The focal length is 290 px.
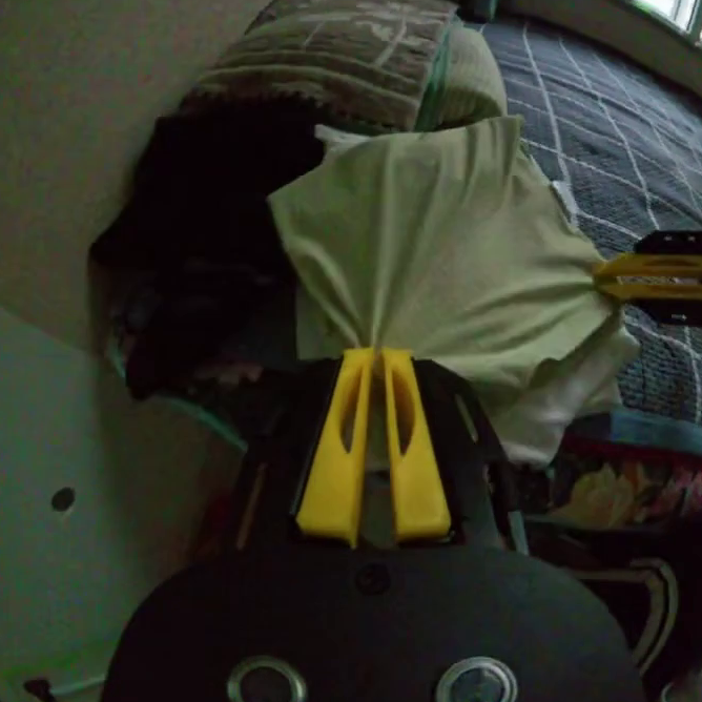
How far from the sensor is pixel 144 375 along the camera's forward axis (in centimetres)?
29.6

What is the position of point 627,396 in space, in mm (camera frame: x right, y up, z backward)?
(327, -55, -248)

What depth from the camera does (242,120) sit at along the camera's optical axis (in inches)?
11.62

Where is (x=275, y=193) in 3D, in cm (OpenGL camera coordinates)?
(-7.7, 15.6, -26.6)

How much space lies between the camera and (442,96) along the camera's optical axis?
0.321m

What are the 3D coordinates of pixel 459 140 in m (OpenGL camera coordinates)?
(0.113, 0.230, -0.257)

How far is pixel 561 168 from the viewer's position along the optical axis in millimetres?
380

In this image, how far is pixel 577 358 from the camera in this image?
22.6 cm

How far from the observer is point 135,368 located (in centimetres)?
29.4

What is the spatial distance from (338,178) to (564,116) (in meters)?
0.653

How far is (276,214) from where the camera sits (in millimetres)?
261

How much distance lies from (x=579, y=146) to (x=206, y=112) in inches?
26.78

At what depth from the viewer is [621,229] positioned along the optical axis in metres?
0.325

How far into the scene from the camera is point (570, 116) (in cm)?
43.1
